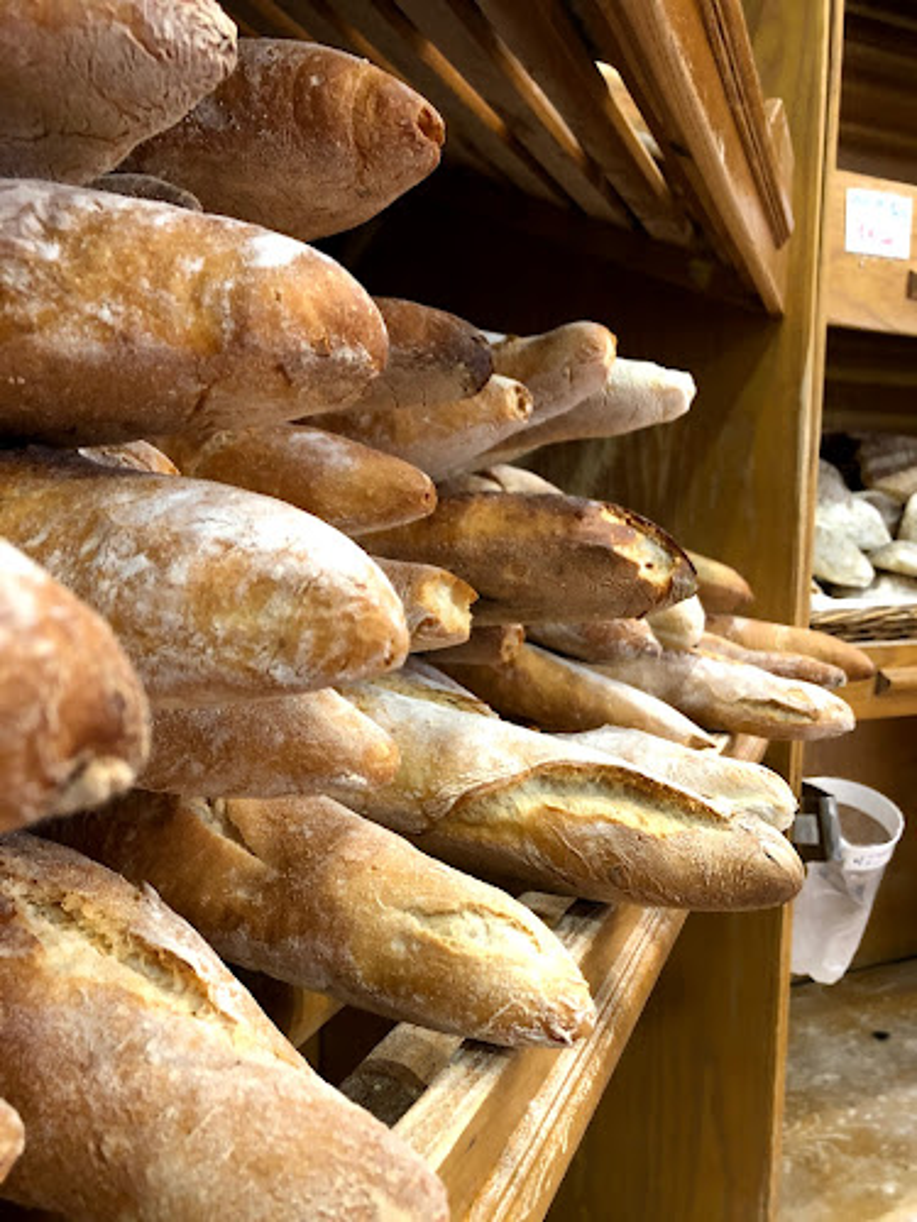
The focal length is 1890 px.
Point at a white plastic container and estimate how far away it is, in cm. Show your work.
Location: (842, 888)
Edge pixels: (813, 978), (874, 790)
Size in pixels = sqrt((874 - 813)**2 + (978 - 790)**2) = 198 px
Physical size ~ 20.0 cm
Depth = focal length * physical size / size in pixels = 1890 * 20.0 / 198 = 190.9 cm
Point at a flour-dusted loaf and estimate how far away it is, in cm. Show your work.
Location: (348, 912)
Edge pixels: (59, 829), (588, 1010)
Size in pixels = sqrt((588 - 59)**2 + (1010 - 829)**2) = 559 px
Physical size ~ 22.5 cm
Depth = focal length * physical size / size in pixels = 1890 * 22.5 / 559 = 76.1 cm
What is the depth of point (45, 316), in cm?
59.2
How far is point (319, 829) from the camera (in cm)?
79.1
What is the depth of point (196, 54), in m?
0.57
